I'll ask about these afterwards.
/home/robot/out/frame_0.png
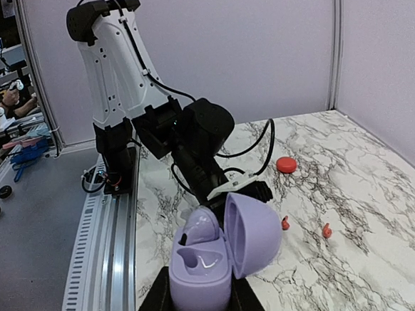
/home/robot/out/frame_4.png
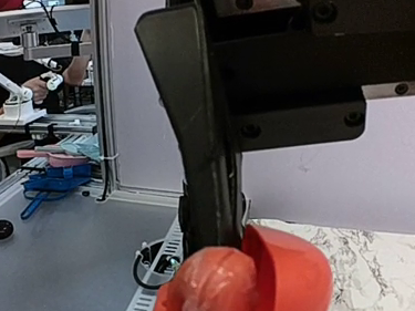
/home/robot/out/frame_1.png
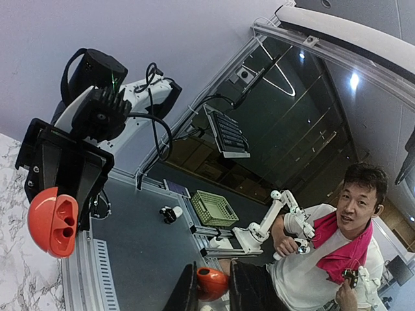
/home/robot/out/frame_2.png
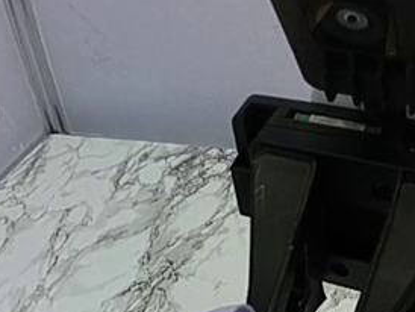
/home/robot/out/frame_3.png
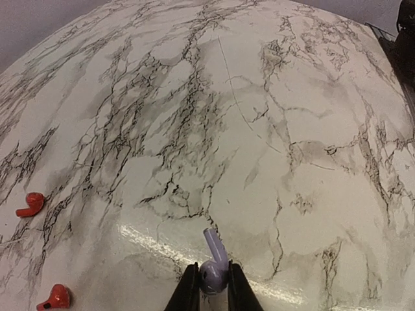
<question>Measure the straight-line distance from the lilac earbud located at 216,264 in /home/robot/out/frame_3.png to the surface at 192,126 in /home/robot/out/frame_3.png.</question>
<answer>approx. 4.7 inches</answer>
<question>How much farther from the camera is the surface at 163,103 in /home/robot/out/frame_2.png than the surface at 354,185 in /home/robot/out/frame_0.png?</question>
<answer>13.9 inches</answer>
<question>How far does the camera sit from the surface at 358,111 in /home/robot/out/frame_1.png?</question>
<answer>approx. 129.5 inches</answer>
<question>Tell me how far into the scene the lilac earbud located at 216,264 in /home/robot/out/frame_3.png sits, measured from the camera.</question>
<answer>approx. 3.7 inches</answer>
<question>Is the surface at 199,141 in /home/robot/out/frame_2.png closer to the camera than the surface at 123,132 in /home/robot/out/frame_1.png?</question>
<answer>no</answer>
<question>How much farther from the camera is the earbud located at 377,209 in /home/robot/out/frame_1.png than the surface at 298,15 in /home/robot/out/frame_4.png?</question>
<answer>18.8 inches</answer>
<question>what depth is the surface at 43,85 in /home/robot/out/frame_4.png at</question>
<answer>approx. 50.5 inches</answer>
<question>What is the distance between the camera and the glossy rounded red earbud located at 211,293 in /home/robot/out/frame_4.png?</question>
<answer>approx. 2.7 inches</answer>
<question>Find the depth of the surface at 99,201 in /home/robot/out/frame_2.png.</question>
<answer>approx. 27.5 inches</answer>
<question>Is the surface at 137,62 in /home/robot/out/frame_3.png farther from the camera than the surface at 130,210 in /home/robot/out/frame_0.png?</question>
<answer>no</answer>
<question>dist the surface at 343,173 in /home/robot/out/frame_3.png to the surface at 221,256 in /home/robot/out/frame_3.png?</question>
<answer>approx. 4.9 inches</answer>
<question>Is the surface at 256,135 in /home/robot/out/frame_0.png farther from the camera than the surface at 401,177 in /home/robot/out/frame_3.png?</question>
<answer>yes</answer>
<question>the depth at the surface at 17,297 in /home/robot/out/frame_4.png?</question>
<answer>approx. 18.7 inches</answer>
